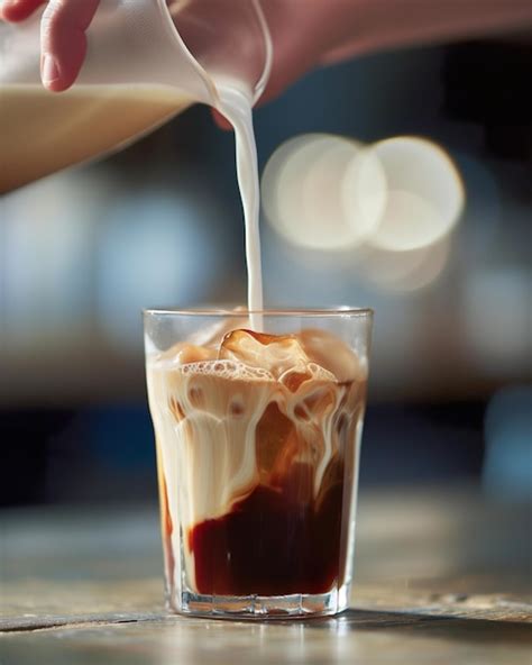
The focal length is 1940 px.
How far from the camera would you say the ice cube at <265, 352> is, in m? 0.695 metres
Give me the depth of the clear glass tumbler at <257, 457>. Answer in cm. 69.4 centimetres
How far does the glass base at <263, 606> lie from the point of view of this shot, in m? 0.695 metres
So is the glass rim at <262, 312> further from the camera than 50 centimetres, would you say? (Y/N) Y
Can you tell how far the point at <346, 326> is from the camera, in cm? 71.1 centimetres
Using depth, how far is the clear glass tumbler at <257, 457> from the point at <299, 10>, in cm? 26.8 centimetres
